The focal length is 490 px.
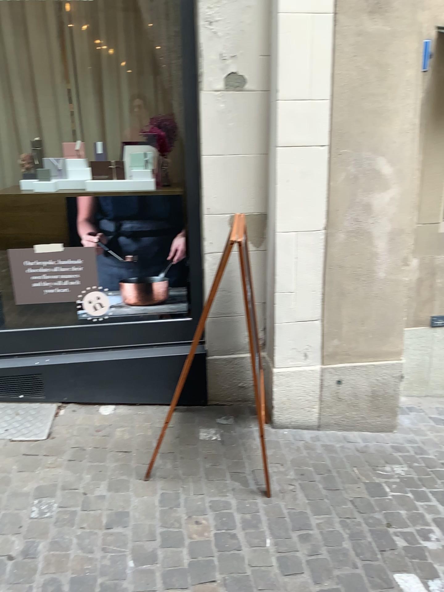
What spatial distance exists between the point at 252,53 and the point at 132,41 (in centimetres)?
90

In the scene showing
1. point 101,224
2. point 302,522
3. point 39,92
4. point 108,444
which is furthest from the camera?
point 39,92

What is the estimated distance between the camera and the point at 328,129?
91.4 inches

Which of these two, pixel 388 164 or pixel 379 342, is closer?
pixel 388 164

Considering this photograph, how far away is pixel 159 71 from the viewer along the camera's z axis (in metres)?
2.95

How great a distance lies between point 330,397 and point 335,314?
0.48 meters

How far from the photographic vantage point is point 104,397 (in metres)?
2.72

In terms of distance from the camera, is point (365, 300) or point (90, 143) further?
point (90, 143)

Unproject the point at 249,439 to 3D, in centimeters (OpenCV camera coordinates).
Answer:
(15, 78, 255)

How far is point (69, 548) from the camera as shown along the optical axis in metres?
1.82

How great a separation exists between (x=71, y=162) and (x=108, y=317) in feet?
3.06

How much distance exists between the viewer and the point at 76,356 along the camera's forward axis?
8.88ft

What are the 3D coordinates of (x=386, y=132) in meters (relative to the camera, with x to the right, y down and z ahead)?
(0.79, -0.76, 2.36)

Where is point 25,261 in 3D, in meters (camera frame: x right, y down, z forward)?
(-1.02, -0.15, 2.57)

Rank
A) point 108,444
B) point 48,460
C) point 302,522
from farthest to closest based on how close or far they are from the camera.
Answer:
point 108,444 > point 48,460 > point 302,522

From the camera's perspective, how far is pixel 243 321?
8.89 ft

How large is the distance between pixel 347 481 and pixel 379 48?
2019 millimetres

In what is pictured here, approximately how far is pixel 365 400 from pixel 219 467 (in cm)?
94

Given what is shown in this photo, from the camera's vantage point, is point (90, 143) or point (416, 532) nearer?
point (416, 532)

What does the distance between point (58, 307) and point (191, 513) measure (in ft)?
4.40

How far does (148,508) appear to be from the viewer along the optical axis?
6.67 feet

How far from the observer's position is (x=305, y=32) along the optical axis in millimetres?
2215

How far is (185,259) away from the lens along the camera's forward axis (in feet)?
8.71
